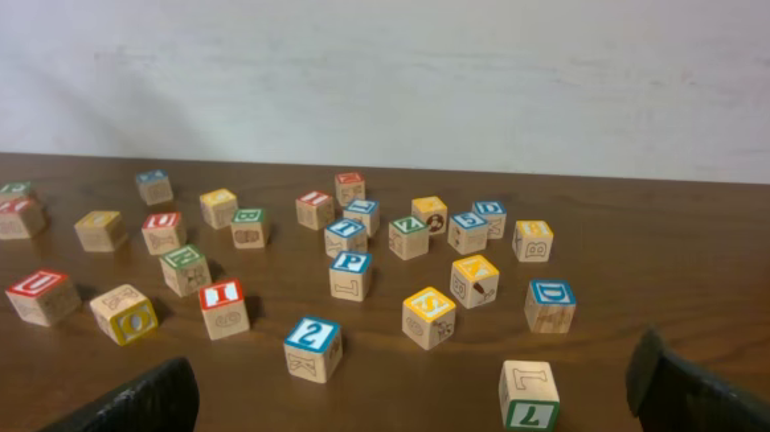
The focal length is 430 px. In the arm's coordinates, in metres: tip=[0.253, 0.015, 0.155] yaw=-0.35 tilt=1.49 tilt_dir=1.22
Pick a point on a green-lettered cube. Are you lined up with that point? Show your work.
Green-lettered cube: pixel (527, 383)
Going straight down, the gripper lands: below the image
Offset right in the image ≈ 0.071 m
Offset up in the image ≈ 0.114 m
Image right, in the arm's axes = (cos(yaw), sin(yaw)) = (cos(-0.35), sin(-0.35)) = (0.939, -0.343)
Image up, in the arm's axes = (-sin(yaw), cos(yaw)) = (0.343, 0.939)
Move = offset right × image right + offset up × image up = 0.071 × (0.939, -0.343) + 0.114 × (0.343, 0.939) = (0.106, 0.083) m
Goal = tip + move = (0.253, 0.015) + (0.106, 0.083) = (0.359, 0.098) m
Length of the move = √(0.106² + 0.083²) = 0.135 m
Lined up (within 0.02 m)? 0.135 ≥ 0.02, so no
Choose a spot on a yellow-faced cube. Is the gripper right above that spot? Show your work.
Yellow-faced cube: pixel (474, 278)
Going straight down, the gripper lands: below the image
Offset right in the image ≈ 0.053 m
Offset up in the image ≈ 0.219 m
Image right, in the arm's axes = (cos(yaw), sin(yaw)) = (cos(-0.35), sin(-0.35)) = (0.939, -0.343)
Image up, in the arm's axes = (-sin(yaw), cos(yaw)) = (0.343, 0.939)
Move = offset right × image right + offset up × image up = 0.053 × (0.939, -0.343) + 0.219 × (0.343, 0.939) = (0.125, 0.187) m
Goal = tip + move = (0.253, 0.015) + (0.125, 0.187) = (0.378, 0.202) m
Length of the move = √(0.125² + 0.187²) = 0.225 m
Lined up (within 0.02 m)? 0.225 ≥ 0.02, so no
